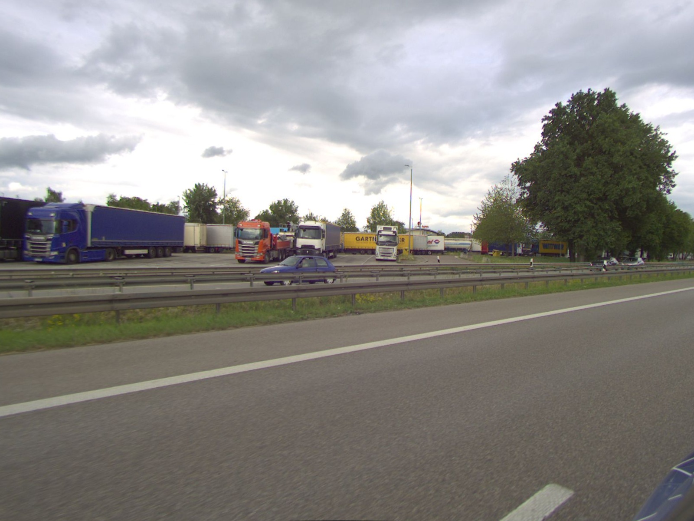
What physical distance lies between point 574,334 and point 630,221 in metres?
68.4

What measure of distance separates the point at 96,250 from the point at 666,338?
32576mm

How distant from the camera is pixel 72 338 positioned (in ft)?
22.6

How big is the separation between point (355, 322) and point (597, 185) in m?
56.8

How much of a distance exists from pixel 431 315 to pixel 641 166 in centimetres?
5768

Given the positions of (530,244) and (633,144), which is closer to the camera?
(633,144)

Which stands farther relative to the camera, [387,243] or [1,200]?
[387,243]

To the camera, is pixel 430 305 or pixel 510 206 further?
pixel 510 206

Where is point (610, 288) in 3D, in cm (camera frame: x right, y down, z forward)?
(1242, 125, 2046)

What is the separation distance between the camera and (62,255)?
27323 mm

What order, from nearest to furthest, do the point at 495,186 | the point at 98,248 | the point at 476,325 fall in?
the point at 476,325 < the point at 98,248 < the point at 495,186

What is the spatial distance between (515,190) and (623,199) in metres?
13.6

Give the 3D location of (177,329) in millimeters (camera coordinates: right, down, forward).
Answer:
(-3139, 1229, 7946)

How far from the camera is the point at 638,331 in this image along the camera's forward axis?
877 cm

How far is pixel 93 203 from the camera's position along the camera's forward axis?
29.8 m

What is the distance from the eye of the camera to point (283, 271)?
51.0 feet

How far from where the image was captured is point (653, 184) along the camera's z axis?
60.4 metres

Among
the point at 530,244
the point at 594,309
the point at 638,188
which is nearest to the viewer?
the point at 594,309

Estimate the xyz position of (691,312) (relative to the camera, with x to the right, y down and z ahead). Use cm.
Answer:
(929, 135, 1178)

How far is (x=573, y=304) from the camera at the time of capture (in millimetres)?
13391

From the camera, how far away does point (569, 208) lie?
59.2 m

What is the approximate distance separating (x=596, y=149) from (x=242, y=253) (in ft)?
162

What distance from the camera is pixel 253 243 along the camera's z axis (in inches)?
1389
